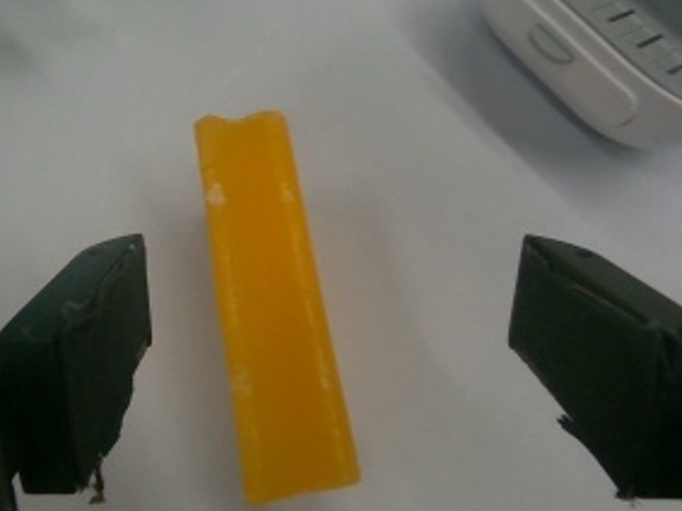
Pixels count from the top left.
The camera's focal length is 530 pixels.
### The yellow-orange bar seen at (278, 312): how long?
10.8 cm

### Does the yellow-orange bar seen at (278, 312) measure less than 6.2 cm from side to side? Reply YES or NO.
YES

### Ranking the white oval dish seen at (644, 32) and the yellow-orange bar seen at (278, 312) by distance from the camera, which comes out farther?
the white oval dish

